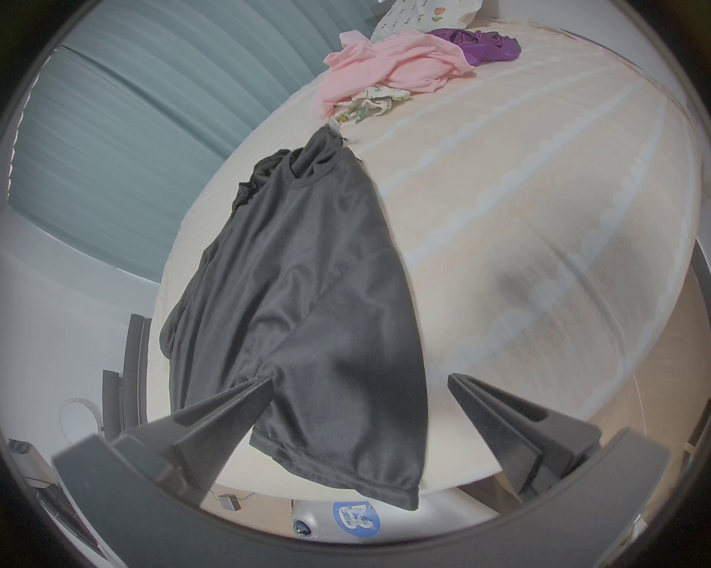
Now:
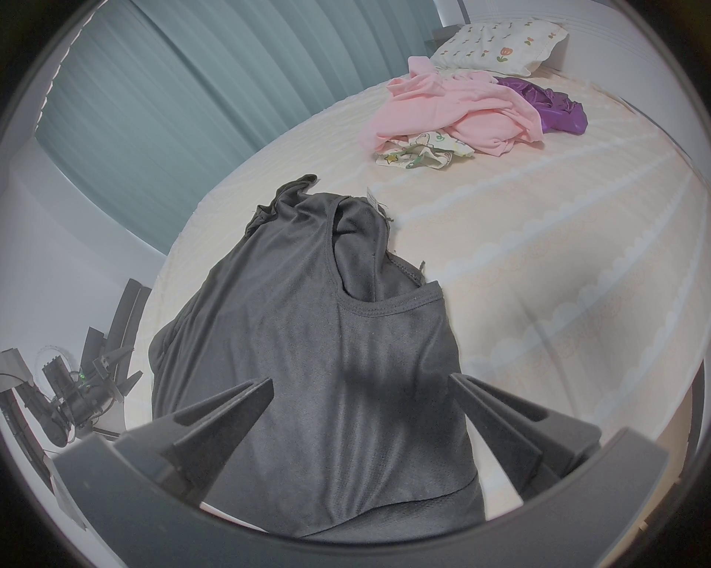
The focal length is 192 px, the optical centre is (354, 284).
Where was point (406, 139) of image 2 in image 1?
[349, 99]
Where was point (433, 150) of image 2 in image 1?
[373, 99]
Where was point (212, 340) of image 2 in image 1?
[213, 313]
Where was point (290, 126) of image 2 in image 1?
[253, 129]
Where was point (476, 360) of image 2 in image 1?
[436, 230]
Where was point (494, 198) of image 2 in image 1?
[431, 119]
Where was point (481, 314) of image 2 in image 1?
[431, 196]
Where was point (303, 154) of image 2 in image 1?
[269, 144]
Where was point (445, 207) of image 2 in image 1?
[390, 137]
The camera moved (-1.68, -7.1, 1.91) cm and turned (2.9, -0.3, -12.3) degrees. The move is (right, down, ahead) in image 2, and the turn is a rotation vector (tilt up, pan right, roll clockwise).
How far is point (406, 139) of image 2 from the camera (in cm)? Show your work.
Same point in image 1: (349, 99)
Lens distortion: too large to triangulate
Depth by eye ≈ 22.0 cm
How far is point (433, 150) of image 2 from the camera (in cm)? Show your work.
Same point in image 1: (373, 99)
Lens distortion: too large to triangulate
Depth by eye ≈ 20.0 cm
